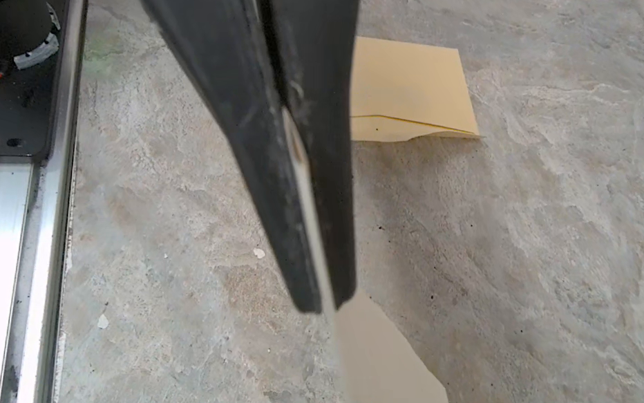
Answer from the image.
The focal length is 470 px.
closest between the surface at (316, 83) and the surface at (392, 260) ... The surface at (316, 83).
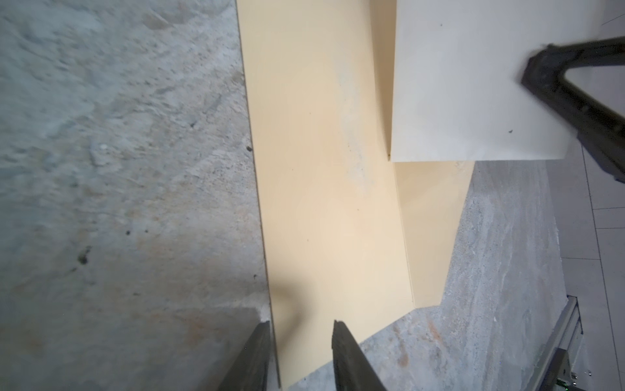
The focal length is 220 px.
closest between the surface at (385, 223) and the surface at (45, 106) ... The surface at (45, 106).
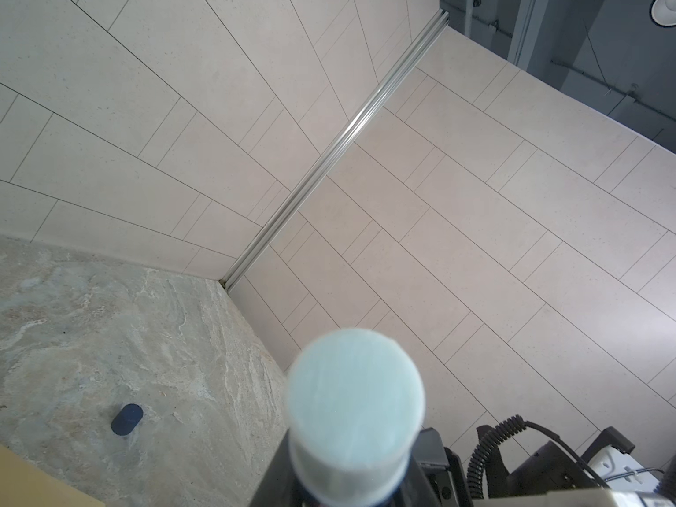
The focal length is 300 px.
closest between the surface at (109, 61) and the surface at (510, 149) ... The surface at (109, 61).
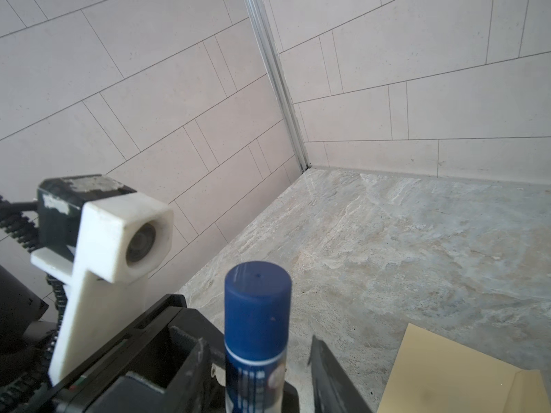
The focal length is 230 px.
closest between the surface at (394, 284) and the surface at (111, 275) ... The surface at (111, 275).
